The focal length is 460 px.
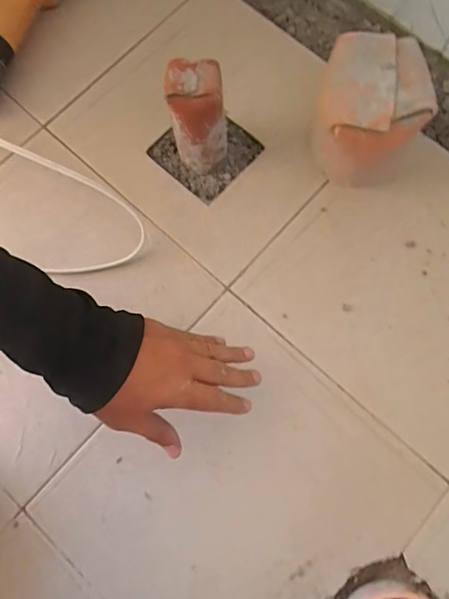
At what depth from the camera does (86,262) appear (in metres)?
0.508

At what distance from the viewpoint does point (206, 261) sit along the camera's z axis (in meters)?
0.515

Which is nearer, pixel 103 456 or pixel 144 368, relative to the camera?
pixel 144 368

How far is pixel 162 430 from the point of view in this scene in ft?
1.268

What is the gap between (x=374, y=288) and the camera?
50.1 centimetres

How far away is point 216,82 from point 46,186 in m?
0.220

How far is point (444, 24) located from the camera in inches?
20.14

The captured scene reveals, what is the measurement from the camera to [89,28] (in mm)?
560

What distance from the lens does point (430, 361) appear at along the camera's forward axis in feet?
1.569

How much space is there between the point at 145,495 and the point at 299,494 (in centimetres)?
15.3

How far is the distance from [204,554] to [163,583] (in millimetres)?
45

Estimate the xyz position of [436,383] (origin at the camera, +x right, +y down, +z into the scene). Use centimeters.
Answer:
(22.0, 8.6, 47.4)

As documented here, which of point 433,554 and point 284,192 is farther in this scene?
point 284,192

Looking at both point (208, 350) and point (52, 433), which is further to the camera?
point (52, 433)

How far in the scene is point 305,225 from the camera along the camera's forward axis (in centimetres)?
52.2

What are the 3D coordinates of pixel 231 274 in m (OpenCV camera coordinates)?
(0.008, -0.028, 0.510)

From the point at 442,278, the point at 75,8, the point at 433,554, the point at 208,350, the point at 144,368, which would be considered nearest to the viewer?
the point at 144,368

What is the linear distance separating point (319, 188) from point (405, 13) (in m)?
0.233

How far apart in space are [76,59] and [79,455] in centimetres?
46.0

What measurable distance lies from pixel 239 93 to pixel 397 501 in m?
0.490

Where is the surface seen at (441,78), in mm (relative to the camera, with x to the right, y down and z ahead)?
(273, -278, 563)

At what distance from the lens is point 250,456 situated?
1.543ft

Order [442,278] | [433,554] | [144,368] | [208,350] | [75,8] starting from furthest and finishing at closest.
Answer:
[75,8], [442,278], [433,554], [208,350], [144,368]
